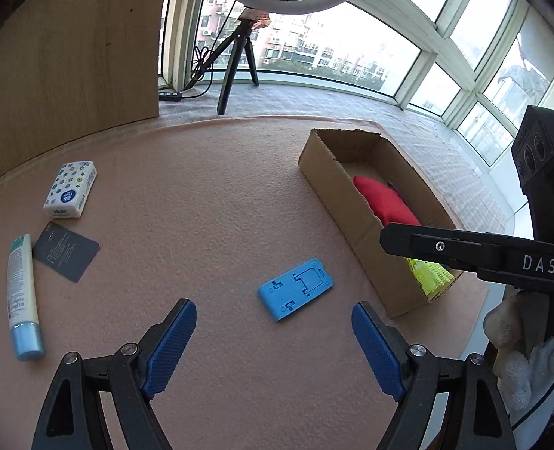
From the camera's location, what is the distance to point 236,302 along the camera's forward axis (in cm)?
21.8

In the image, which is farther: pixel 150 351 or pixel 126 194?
pixel 126 194

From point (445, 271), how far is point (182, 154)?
38.9 cm

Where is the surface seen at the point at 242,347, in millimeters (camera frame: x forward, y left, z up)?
(193, 33, -115)

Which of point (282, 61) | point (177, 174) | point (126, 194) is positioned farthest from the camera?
point (282, 61)

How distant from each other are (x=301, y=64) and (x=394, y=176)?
19.35 inches

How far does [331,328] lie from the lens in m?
0.226

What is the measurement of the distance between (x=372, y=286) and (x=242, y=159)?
262mm

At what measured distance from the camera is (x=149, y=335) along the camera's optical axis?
0.070 meters

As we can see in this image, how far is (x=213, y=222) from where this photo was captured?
26.3 cm

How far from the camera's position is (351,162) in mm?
410

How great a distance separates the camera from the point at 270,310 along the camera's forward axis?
22.0 centimetres

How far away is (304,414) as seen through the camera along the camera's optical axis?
165mm

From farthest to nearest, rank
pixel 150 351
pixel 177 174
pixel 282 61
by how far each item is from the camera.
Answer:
pixel 282 61 → pixel 177 174 → pixel 150 351

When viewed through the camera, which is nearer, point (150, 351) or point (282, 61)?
point (150, 351)

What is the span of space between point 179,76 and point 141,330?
498 millimetres

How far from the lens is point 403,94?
0.829m

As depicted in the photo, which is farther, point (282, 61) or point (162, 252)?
point (282, 61)

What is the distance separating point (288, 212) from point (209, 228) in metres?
0.105

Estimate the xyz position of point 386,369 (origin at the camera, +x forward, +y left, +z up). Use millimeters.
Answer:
(63, -39, -51)

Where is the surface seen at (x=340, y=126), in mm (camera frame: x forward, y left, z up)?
(503, -152, 238)

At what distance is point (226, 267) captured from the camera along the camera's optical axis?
236mm

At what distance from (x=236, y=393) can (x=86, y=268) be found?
203mm
